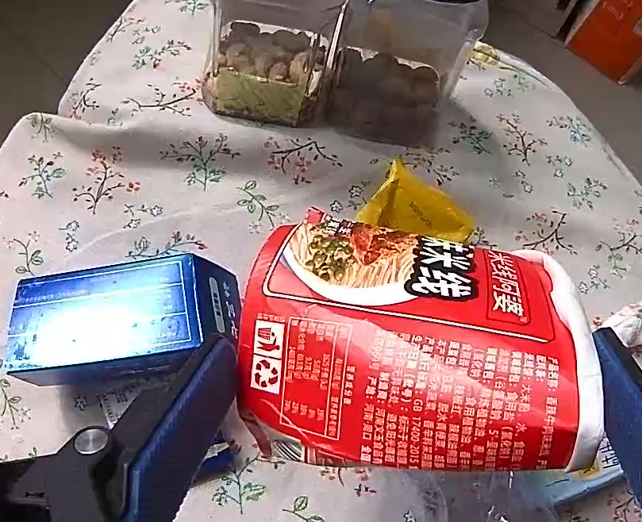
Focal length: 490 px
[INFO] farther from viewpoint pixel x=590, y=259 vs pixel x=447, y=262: pixel x=590, y=259
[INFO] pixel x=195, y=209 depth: 32.5 cm
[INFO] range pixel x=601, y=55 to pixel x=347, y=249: 113.6 cm
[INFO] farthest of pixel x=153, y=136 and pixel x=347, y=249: pixel x=153, y=136
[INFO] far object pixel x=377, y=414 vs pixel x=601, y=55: pixel x=601, y=55
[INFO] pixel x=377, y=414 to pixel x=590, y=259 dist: 32.4 cm
